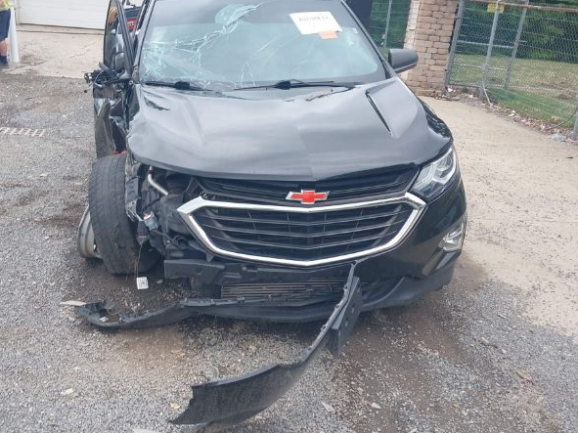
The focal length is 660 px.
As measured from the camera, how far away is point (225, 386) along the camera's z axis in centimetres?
269

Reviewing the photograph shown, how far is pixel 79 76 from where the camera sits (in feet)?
38.8

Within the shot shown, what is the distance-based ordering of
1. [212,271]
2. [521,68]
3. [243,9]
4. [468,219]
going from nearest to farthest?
[212,271]
[243,9]
[468,219]
[521,68]

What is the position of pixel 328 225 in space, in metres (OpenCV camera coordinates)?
(0.19, 0.04, 3.35)

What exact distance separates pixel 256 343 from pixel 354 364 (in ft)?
1.83

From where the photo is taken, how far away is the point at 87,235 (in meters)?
4.28

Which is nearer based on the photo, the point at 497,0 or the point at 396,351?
the point at 396,351

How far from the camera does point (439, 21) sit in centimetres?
1252

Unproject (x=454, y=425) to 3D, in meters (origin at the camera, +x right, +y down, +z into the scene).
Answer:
(0.80, 1.02, 3.26)

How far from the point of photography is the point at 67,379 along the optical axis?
3295 mm

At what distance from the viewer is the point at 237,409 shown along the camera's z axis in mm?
2829

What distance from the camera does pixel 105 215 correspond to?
3.96m

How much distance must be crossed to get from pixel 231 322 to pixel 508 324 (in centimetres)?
177

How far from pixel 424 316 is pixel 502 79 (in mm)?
9365

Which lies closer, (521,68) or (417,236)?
(417,236)

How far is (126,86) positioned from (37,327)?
70.2 inches

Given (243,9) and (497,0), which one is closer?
(243,9)

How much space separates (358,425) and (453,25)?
35.6 ft

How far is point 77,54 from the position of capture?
14.2 metres

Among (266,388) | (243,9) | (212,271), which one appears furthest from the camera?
(243,9)

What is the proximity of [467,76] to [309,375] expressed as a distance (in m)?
10.6

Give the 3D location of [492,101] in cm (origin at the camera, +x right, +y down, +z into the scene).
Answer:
(361, -205, 1218)

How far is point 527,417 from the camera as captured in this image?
3.39 m
